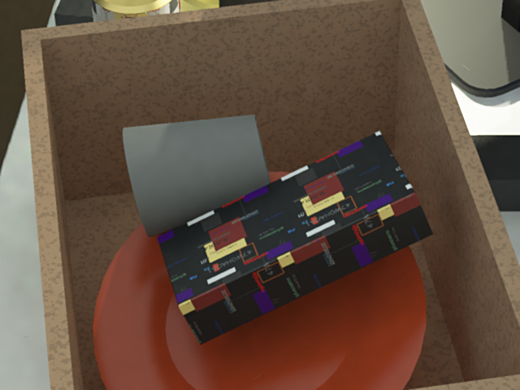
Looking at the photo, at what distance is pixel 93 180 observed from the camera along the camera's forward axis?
1.321 metres

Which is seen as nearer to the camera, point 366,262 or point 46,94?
point 366,262

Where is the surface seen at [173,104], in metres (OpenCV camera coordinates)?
(-0.067, -0.071, 1.278)

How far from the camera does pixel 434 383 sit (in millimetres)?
1185

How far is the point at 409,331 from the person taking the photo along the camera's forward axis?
1124 millimetres

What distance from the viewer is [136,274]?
3.860 ft

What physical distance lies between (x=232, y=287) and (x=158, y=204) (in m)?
0.091

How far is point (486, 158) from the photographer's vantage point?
1308 mm

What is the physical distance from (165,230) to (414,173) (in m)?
0.225

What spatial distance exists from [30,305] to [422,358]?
30.2cm

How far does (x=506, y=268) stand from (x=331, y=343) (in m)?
0.157

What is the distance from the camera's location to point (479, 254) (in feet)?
3.557

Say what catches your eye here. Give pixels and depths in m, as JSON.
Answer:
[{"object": "cup", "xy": [192, 168], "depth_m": 1.128}]

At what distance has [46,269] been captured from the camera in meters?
1.046

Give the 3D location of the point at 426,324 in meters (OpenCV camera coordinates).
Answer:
(0.125, 0.097, 1.225)

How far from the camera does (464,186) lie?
1.105 meters

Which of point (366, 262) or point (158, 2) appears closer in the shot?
point (366, 262)

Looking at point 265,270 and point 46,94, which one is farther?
point 46,94
